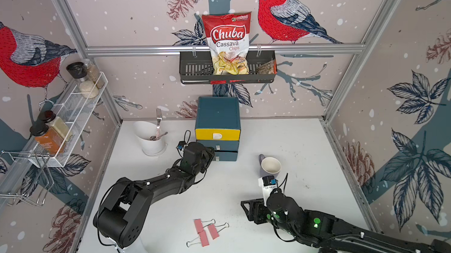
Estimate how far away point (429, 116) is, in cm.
68.9
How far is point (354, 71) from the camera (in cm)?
101.4
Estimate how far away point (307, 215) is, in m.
0.589
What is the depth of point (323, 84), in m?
1.133
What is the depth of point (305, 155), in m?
1.078
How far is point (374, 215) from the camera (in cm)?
92.3
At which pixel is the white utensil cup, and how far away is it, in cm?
(156, 145), 100.1 cm
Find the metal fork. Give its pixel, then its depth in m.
(159, 112), 1.043 m
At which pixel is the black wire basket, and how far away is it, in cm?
(264, 71), 90.8 cm
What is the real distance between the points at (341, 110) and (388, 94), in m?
0.342
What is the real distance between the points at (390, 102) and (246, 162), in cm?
61.3
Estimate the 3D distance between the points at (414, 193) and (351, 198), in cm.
22.1
